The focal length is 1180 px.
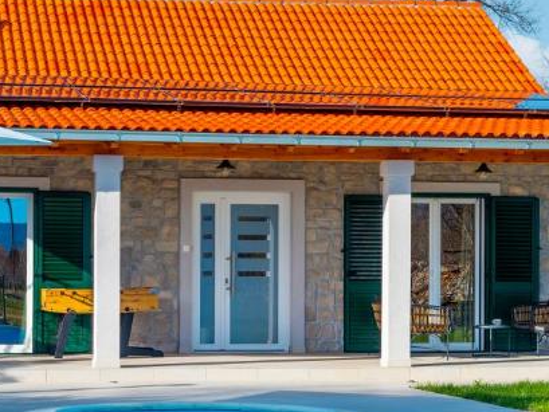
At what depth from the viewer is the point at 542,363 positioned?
14197 mm

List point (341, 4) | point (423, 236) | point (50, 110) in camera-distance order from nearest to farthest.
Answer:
1. point (50, 110)
2. point (423, 236)
3. point (341, 4)

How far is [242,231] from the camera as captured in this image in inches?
605

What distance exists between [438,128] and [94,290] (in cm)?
422

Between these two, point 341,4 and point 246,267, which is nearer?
point 246,267

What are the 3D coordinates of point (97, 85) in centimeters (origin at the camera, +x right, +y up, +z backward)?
(-223, 152, -1493)

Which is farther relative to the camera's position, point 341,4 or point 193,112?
point 341,4

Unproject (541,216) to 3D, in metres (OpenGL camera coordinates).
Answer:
(3.54, -0.15, -15.87)

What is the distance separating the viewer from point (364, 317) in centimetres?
1543

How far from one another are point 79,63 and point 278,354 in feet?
15.4

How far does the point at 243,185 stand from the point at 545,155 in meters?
3.77

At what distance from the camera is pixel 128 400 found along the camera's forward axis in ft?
34.5

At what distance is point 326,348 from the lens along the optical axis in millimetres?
15422

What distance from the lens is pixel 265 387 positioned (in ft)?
39.7

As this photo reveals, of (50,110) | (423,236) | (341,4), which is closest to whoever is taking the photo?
(50,110)

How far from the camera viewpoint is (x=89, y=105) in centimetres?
1429

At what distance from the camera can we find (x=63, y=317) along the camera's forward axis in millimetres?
14284

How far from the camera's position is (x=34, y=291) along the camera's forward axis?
48.3 feet

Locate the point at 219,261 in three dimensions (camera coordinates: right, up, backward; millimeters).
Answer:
(-713, -712, -15258)

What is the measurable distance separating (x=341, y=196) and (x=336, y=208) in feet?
0.56

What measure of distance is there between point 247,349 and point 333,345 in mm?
1134

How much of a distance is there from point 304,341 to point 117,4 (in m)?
6.19

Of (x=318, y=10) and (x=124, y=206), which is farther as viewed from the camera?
(x=318, y=10)
